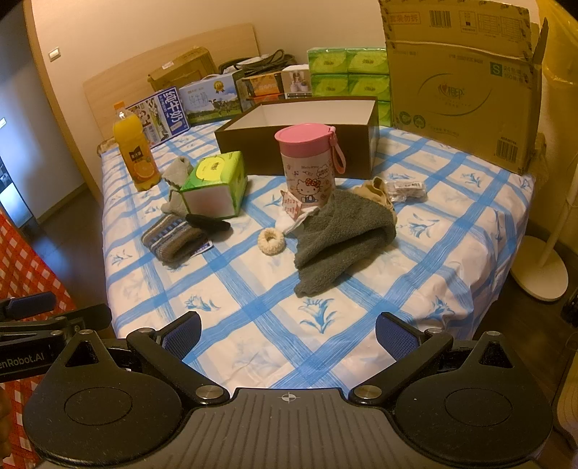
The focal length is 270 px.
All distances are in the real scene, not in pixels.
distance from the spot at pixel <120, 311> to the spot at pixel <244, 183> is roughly 13.7 in
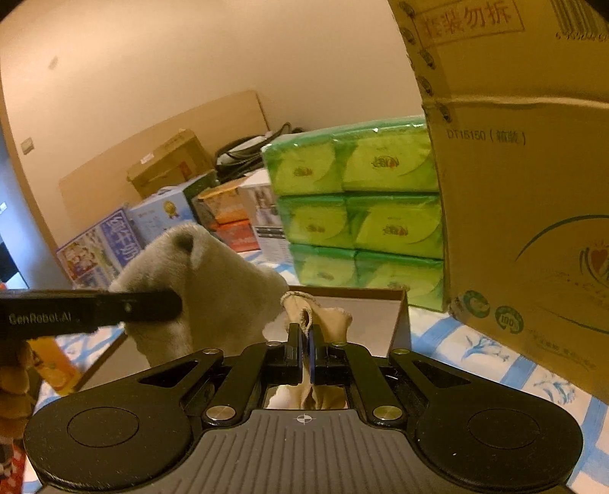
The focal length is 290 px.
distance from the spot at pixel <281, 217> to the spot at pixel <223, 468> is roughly 17.1 in
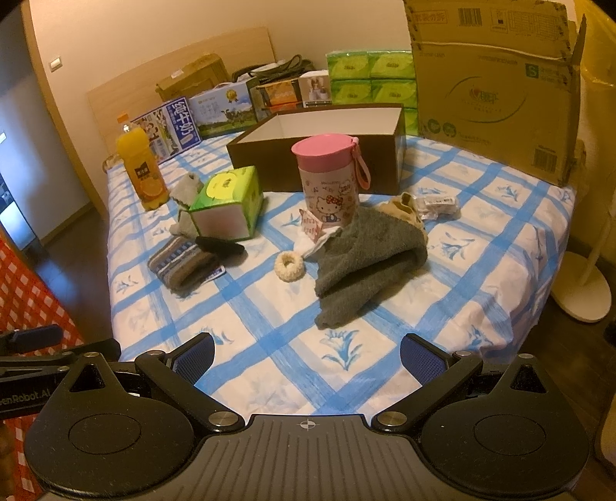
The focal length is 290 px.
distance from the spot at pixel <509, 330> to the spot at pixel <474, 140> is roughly 19.1 in
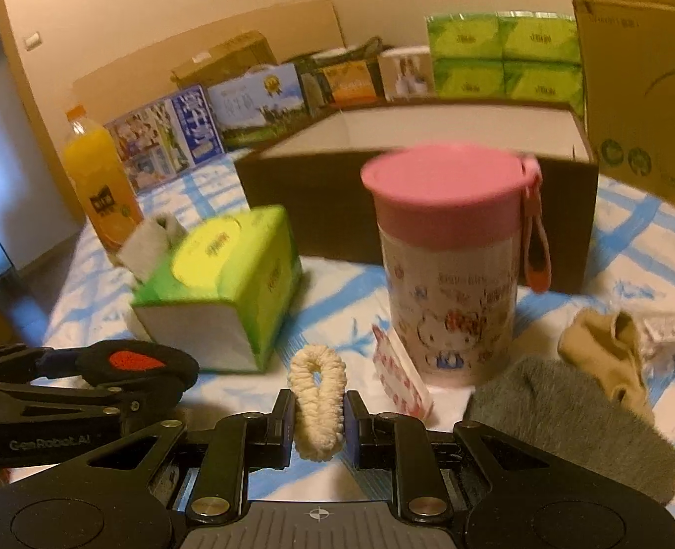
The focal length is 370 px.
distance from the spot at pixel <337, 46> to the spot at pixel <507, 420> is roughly 79.3 in
